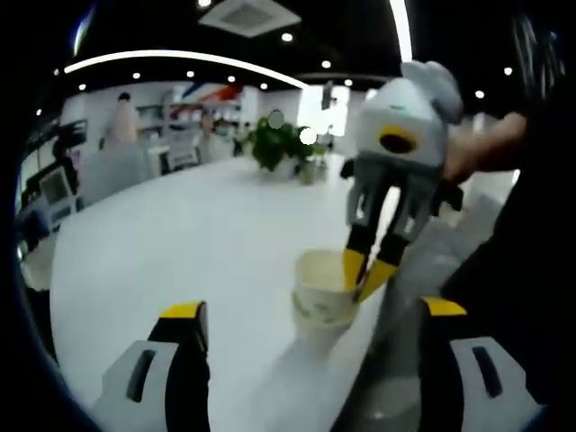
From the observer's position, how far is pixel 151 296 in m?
0.24

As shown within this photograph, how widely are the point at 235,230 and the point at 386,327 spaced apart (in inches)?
15.96

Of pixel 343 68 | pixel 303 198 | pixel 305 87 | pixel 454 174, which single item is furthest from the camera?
pixel 305 87

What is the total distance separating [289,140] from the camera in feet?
2.55

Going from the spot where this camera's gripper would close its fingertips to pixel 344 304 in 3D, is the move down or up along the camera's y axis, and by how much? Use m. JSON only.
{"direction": "down", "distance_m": 0.023}

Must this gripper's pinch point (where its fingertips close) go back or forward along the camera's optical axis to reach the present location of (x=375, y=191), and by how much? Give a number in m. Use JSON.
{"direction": "forward", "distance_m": 0.033}

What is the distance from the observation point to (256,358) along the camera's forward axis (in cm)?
20.0

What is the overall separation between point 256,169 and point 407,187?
1.04m

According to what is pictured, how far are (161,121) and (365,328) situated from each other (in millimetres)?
5399

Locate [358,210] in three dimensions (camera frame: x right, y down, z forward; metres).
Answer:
(0.048, -0.010, 0.176)

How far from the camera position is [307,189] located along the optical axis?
2.704ft

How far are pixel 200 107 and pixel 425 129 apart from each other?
577.2cm

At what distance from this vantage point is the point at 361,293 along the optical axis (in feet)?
0.51

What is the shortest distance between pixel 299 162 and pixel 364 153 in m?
0.77

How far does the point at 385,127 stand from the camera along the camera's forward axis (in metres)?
0.10

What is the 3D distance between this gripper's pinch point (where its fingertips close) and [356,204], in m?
0.09

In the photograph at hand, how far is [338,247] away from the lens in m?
0.46

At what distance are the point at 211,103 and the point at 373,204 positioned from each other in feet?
19.34

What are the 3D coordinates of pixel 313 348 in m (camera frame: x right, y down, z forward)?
(0.009, 0.177, 0.224)

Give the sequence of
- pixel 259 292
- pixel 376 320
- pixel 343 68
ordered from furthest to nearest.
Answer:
pixel 343 68 > pixel 259 292 > pixel 376 320

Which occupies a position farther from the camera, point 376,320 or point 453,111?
point 376,320

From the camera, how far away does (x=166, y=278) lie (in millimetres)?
286

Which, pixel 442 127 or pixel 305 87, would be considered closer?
pixel 442 127

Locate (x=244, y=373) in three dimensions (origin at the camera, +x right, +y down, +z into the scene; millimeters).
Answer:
(-80, 193, 175)

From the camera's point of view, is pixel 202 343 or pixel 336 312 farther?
pixel 336 312

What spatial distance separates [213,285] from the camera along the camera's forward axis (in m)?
0.30

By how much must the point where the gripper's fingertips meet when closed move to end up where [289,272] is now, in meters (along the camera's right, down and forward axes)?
(-0.032, 0.049, 0.240)
